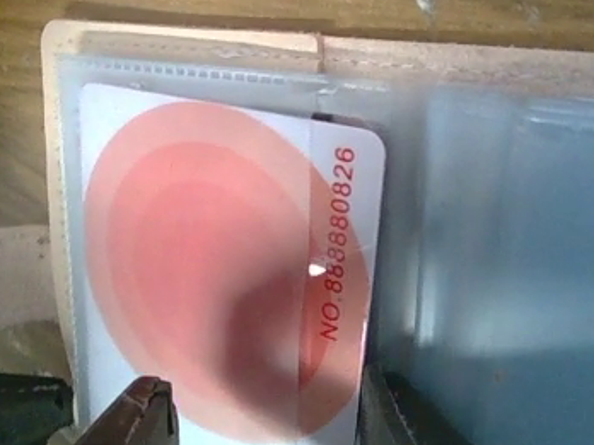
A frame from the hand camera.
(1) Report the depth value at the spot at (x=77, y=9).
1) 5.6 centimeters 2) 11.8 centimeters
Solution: 2
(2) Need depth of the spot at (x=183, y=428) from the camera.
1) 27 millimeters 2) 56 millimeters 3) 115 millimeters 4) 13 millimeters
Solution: 3
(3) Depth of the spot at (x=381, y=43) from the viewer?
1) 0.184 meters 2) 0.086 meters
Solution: 2
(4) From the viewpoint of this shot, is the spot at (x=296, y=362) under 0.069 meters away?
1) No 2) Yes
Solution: 1
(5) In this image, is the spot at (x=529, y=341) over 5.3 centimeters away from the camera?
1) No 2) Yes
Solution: 2
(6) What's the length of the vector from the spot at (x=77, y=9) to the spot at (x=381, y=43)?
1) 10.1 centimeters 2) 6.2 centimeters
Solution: 2
